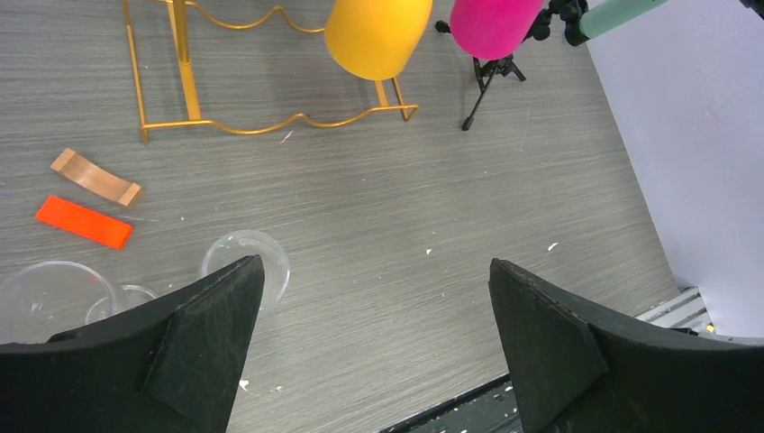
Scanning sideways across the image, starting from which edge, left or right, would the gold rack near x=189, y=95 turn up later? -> right
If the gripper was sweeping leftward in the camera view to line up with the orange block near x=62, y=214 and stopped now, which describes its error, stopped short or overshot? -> stopped short
